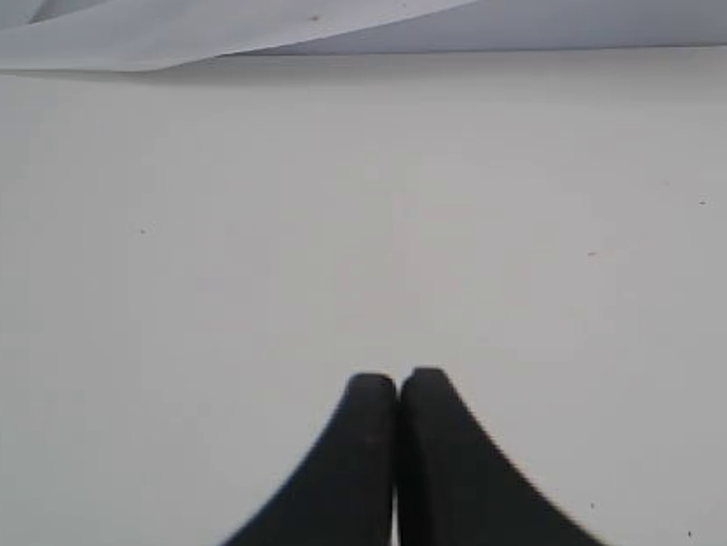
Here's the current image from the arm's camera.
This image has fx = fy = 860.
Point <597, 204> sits 48 centimetres from the camera.
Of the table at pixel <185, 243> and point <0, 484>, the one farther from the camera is the table at pixel <185, 243>.
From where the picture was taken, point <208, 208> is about 51 centimetres away.
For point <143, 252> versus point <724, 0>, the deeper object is point <724, 0>.
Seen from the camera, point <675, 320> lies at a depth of 40 centimetres.
